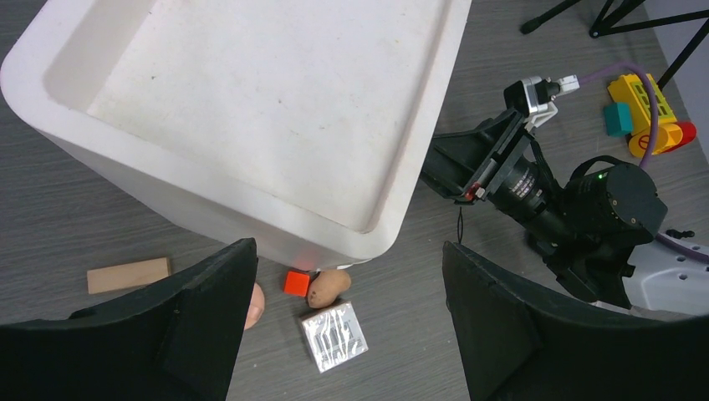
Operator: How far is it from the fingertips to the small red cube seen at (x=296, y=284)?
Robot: about 0.272 m
